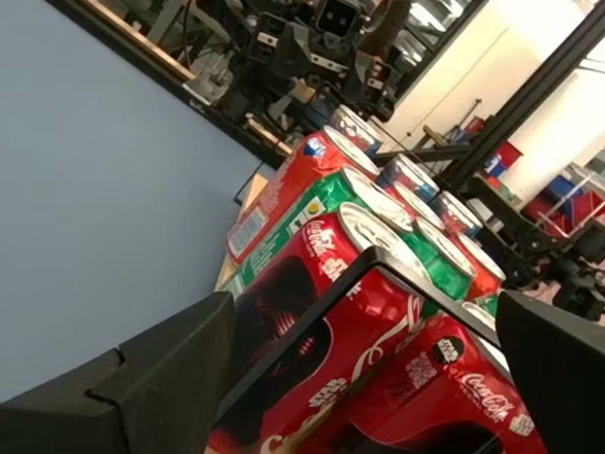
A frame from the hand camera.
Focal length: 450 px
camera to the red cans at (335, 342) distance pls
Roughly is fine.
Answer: 178 mm
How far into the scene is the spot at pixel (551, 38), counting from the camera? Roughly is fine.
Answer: 3321 mm
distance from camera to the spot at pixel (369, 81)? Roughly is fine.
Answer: 599 mm
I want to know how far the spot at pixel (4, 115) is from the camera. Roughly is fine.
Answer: 392 mm
